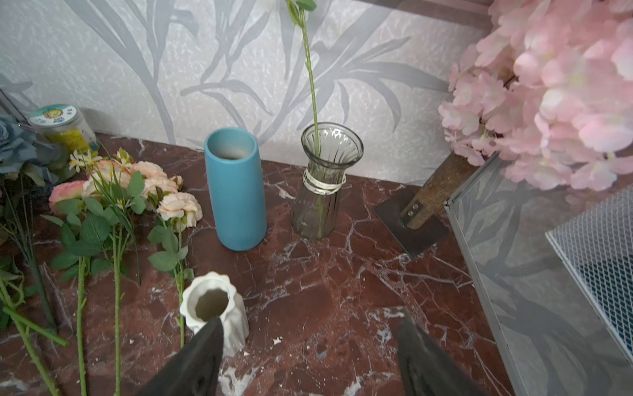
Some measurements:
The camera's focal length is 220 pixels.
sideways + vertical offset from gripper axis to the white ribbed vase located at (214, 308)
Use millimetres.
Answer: left by 113 / down by 137
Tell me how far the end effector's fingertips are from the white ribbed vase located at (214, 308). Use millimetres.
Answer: 213
